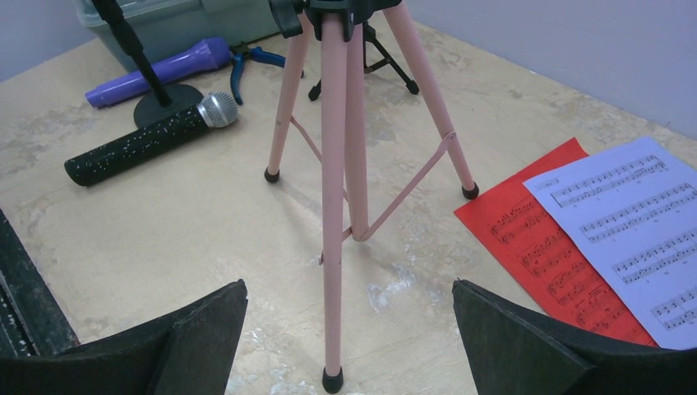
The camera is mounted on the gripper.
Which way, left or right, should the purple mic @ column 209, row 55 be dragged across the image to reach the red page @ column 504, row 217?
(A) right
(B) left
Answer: A
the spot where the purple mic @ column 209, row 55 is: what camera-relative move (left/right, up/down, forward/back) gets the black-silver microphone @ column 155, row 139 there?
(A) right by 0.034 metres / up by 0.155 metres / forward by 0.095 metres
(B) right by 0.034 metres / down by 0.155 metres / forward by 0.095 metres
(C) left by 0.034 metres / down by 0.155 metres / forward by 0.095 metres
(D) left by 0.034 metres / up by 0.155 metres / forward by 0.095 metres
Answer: A
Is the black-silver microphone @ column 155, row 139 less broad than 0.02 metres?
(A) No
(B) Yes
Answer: A
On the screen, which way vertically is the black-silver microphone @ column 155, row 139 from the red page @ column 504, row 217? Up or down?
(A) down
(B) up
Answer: B
